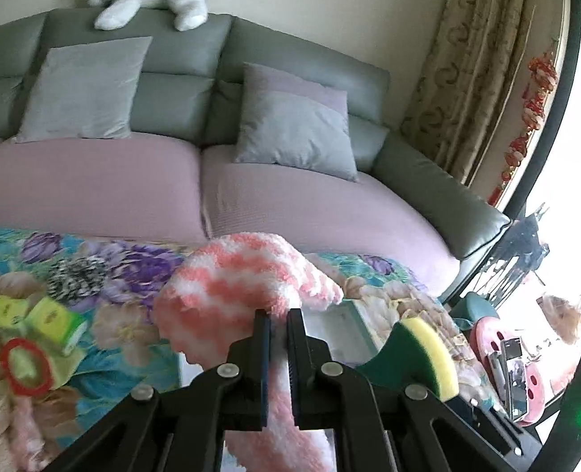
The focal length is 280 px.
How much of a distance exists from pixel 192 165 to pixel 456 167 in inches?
44.28

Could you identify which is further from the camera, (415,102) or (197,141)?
(415,102)

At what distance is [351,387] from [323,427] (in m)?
0.015

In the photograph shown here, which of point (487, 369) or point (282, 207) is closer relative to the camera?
point (487, 369)

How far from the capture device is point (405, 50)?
47.92 inches

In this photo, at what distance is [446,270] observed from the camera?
771mm

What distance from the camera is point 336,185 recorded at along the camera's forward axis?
2.636ft

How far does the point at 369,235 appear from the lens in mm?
640

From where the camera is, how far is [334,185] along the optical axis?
80.1 centimetres

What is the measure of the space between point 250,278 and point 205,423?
7.9 centimetres

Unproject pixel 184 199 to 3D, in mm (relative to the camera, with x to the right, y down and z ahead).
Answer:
(-218, -77, 535)

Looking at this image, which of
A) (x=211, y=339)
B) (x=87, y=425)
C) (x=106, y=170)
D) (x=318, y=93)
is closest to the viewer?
(x=211, y=339)

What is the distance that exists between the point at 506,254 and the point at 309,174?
1.417 metres

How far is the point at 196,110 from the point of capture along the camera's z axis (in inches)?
32.76

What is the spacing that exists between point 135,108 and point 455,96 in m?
1.525

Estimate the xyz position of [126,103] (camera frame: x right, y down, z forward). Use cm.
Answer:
(-47.8, -40.1, 64.0)

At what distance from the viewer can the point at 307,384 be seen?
0.074 m

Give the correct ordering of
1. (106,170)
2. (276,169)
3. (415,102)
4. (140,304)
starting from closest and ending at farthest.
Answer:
(140,304) → (106,170) → (276,169) → (415,102)

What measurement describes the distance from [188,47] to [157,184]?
62.1 cm

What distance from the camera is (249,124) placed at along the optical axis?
757 mm

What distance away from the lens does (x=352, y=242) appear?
0.591 meters

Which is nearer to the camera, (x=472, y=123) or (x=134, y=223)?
(x=134, y=223)

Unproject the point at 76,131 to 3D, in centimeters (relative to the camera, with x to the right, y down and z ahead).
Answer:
(-58.8, -30.2, 55.0)
